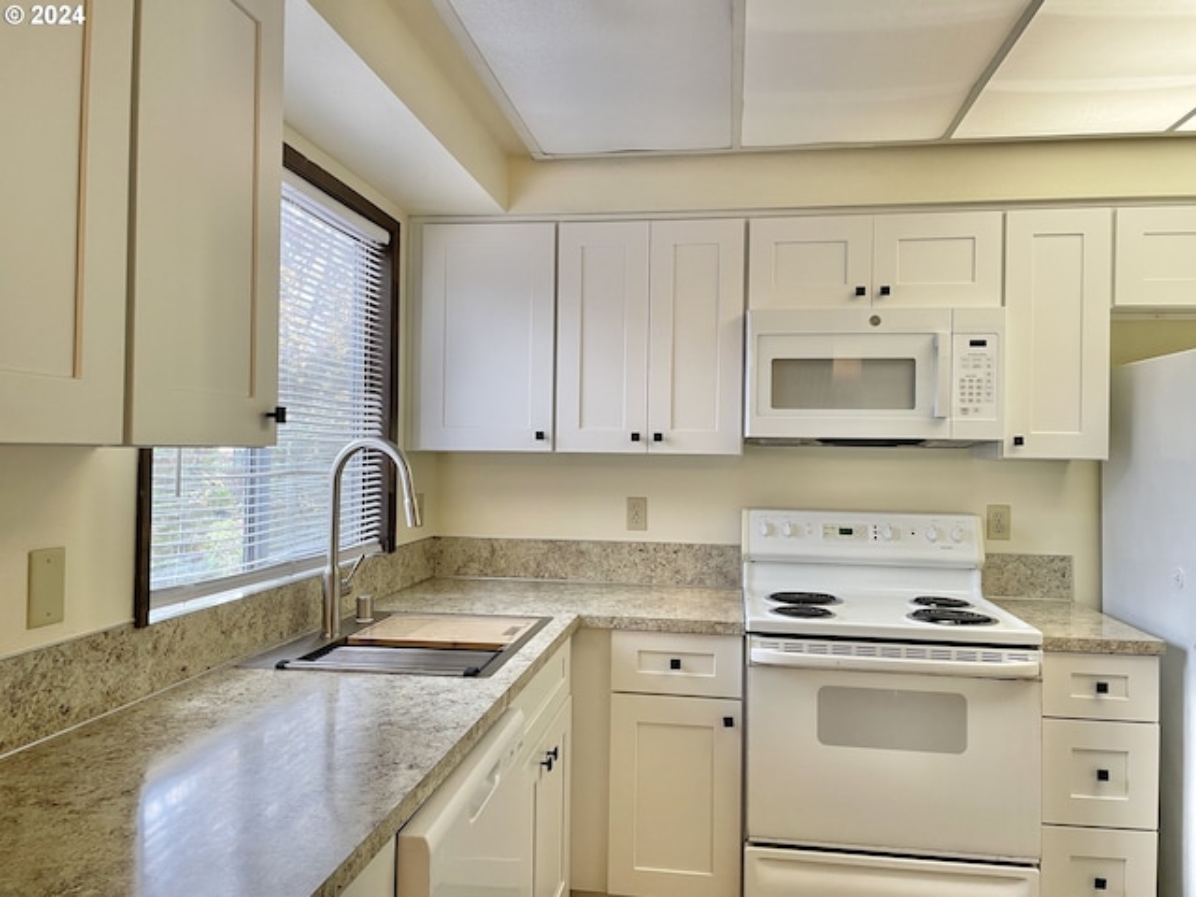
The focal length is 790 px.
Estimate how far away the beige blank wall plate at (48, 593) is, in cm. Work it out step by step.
Edges: (47, 547), (45, 626)
Actual span ≈ 12.3 cm
Apparent span = √((47 - 45)² + (626 - 547)²) = 79 px
Depth = focal length · actual span / apparent span = 790 · 12.3 / 79 = 123.0 cm
